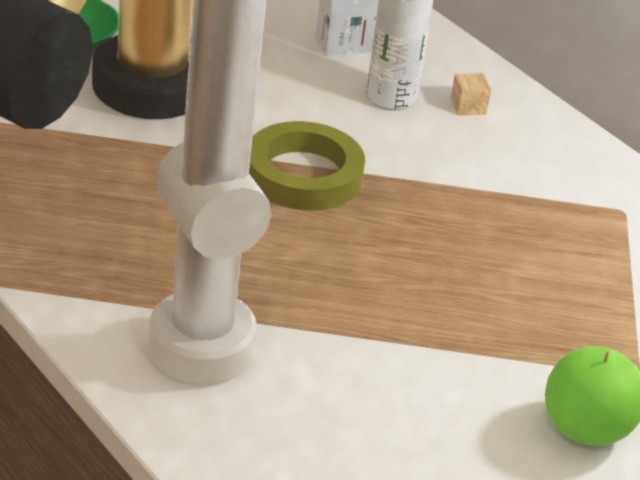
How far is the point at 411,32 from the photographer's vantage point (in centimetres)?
159.0

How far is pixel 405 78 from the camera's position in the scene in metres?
1.623

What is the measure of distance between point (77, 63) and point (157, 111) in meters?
0.383

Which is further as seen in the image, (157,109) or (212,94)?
(157,109)

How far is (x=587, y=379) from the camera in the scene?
1250 millimetres

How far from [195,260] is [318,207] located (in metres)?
0.276

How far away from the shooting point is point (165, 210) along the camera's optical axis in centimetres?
147.8

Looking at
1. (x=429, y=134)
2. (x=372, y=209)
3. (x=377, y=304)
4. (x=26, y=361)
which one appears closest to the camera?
(x=377, y=304)

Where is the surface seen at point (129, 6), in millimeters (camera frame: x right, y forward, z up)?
(-182, 1550, 223)

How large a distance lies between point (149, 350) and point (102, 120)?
345 mm

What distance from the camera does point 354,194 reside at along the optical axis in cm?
152.1

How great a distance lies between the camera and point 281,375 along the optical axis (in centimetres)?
131.9

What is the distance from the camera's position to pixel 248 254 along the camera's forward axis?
143.9cm

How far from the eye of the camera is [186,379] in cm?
129.4

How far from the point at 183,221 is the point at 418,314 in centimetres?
27.7

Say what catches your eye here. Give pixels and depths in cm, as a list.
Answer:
- cube [470,94]: 164.1 cm

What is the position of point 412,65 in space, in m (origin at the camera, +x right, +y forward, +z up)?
(0.092, 1.617, 0.174)

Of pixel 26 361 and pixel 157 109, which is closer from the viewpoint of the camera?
pixel 157 109
